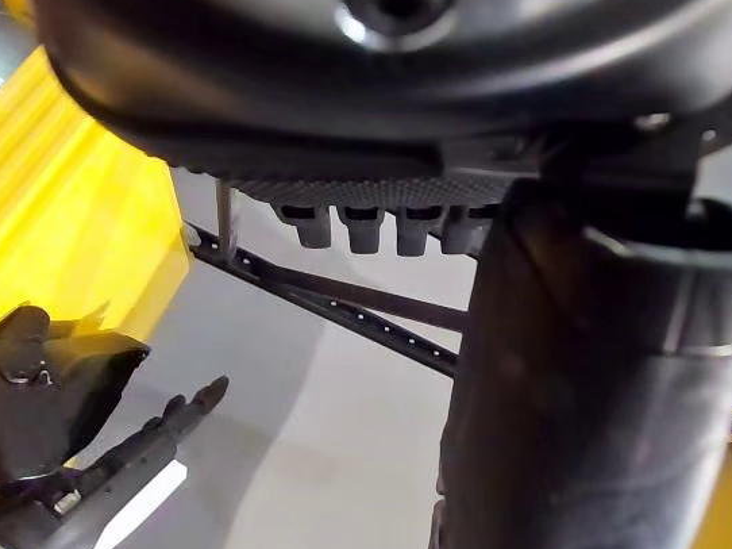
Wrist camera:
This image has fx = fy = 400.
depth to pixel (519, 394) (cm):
5.5
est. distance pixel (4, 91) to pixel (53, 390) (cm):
18.3
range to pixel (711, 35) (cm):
4.3
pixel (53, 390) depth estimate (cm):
27.2
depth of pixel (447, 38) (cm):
4.5
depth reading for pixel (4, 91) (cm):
24.4
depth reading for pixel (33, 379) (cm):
26.1
